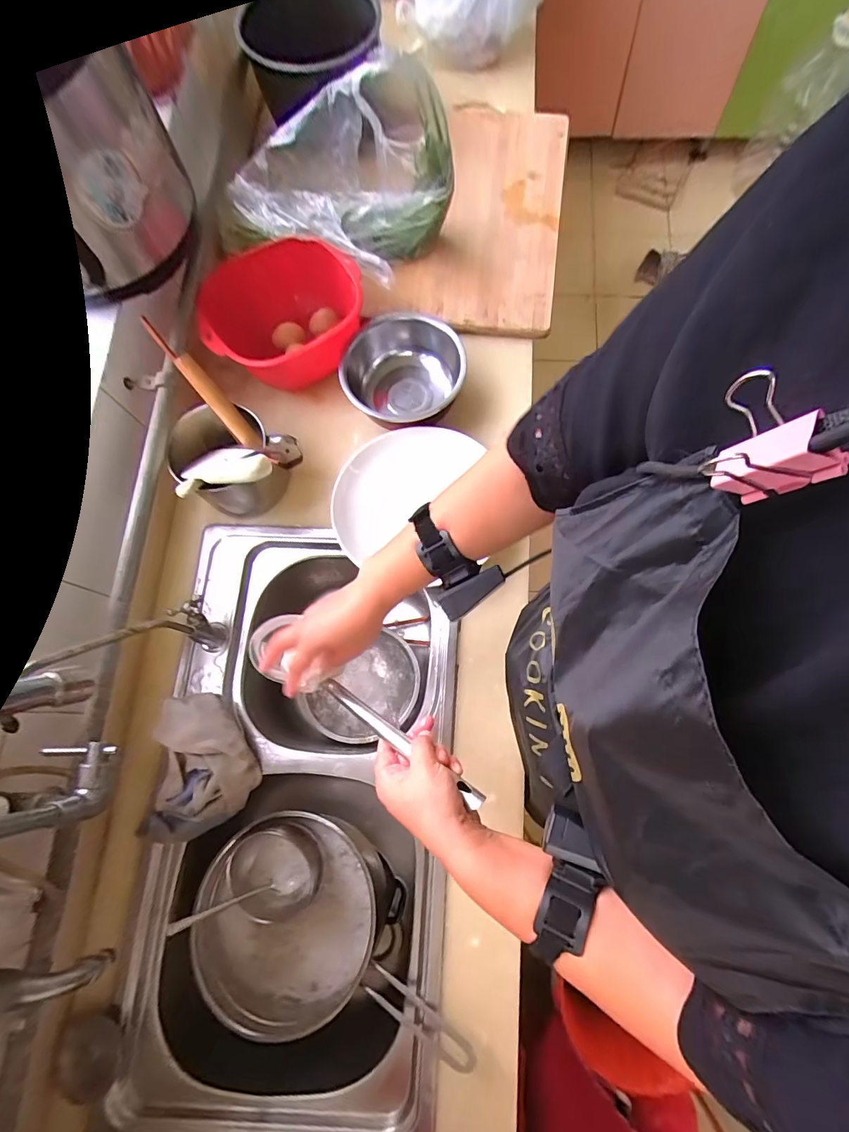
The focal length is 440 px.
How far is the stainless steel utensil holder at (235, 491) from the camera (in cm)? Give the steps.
Endpoints: (168, 440), (295, 441)
True span: about 18.4 cm
Span in the image = sqrt((295 - 168)^2 + (441 - 440)^2) = 127 px
Depth = focal length * true span / span in the image = 440 * 18.4 / 127 = 63.7 cm
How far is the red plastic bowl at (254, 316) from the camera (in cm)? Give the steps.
Endpoints: (196, 314), (362, 314)
True span: about 26.2 cm
Span in the image = 362 - 196 = 166 px
Depth = focal length * true span / span in the image = 440 * 26.2 / 166 = 69.4 cm
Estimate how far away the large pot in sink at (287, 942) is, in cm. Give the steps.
Endpoints: (284, 811), (284, 1044)
True span: about 32.3 cm
Span in the image = 1044 - 811 = 233 px
Depth = focal length * true span / span in the image = 440 * 32.3 / 233 = 61.0 cm
